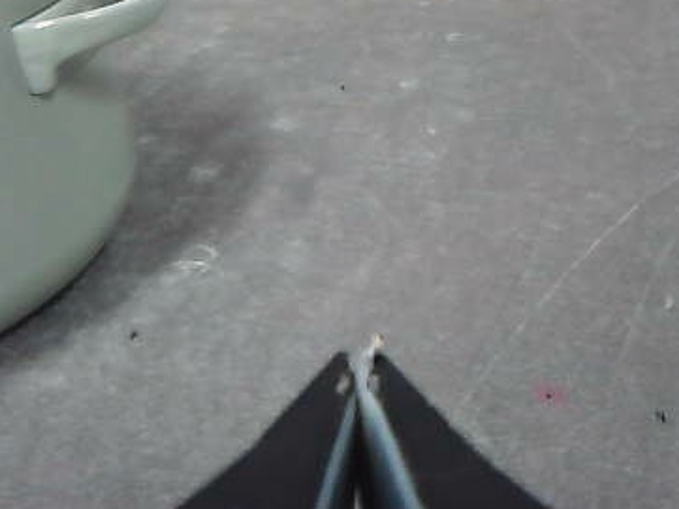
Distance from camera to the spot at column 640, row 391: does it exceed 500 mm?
no
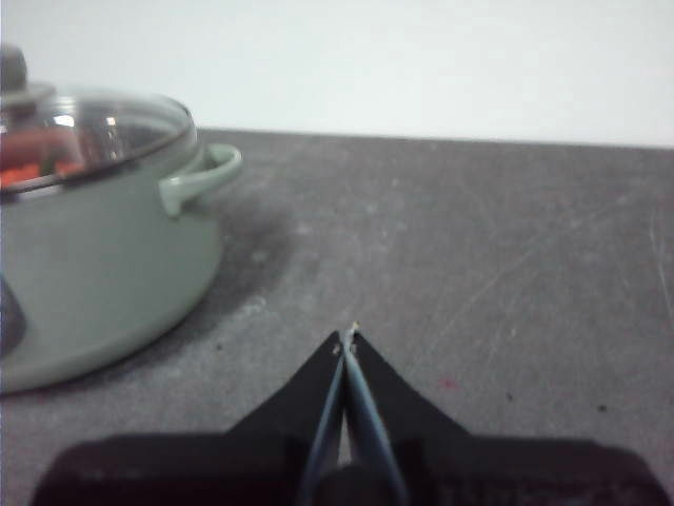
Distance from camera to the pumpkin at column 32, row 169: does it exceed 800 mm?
no
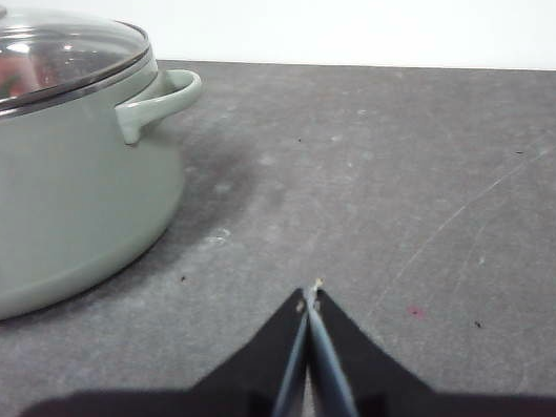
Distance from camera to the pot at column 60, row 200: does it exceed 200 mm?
yes
